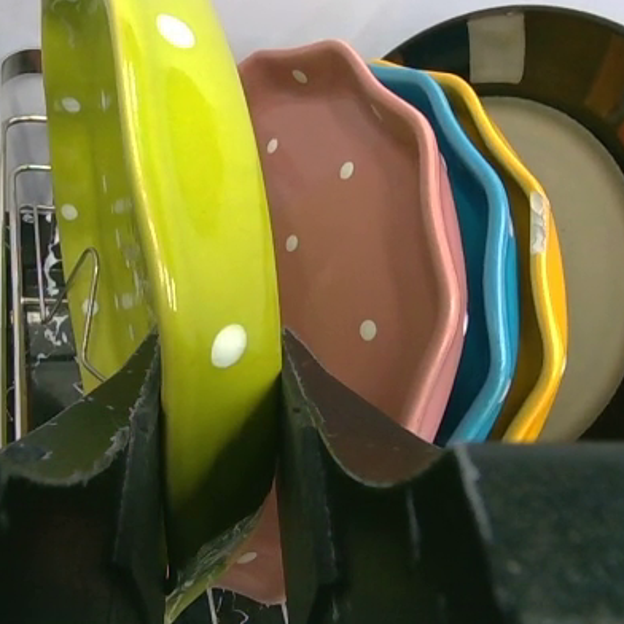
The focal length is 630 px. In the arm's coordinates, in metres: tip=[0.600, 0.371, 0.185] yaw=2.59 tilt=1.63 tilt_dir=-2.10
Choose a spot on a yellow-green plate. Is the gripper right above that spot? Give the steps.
Yellow-green plate: pixel (155, 164)
Spot straight below the gripper: (108, 559)
Gap right in the image ≈ -0.029 m, ignoring height (the point only appears right of the landing spot because of the viewpoint)
Gap up in the image ≈ -0.011 m, ignoring height (the point only appears above the landing spot because of the viewpoint)
Image right, in the arm's axes = (cos(yaw), sin(yaw)) = (cos(2.59), sin(2.59)) = (-0.852, 0.524)
Image up, in the arm's axes = (-sin(yaw), cos(yaw)) = (-0.524, -0.852)
Move = gap right * image right + gap up * image up = -0.029 * (-0.852, 0.524) + (-0.011) * (-0.524, -0.852) = (0.030, -0.006) m
Goal = tip + move = (0.600, 0.371) + (0.030, -0.006) = (0.630, 0.365) m
Length of the move = sqrt(0.030^2 + (-0.006)^2) = 0.031 m
Lined up (within 0.02 m)? 0.031 >= 0.02, so no
